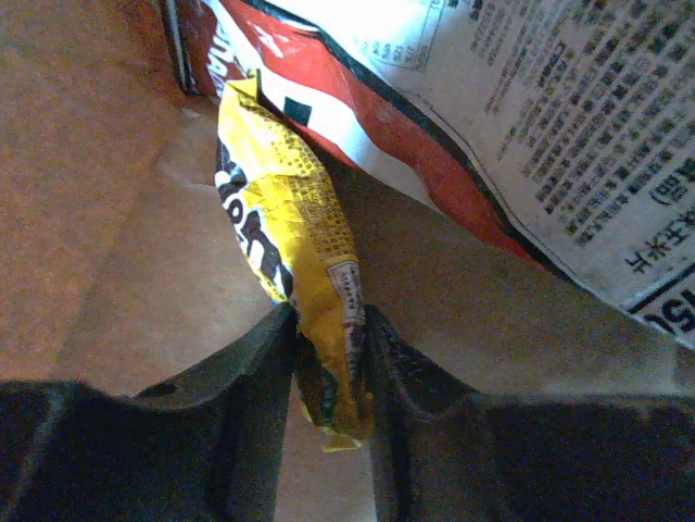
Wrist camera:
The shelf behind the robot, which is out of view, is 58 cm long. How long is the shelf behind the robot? 58 cm
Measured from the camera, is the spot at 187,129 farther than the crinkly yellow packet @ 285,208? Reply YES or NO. YES.
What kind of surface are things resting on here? They are resting on a plain brown surface.
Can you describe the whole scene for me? Two dark gripper fingers are at the bottom of the view, around a small wrinkled yellow packet. A larger red and white package covered in printed text fills the upper right. Both are on a brown surface.
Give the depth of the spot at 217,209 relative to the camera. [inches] Approx. 7.6 in.
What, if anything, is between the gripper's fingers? A crinkled yellow packet with dark lettering is between the gripper's fingers.
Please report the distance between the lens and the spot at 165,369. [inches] Approx. 9.0 in.
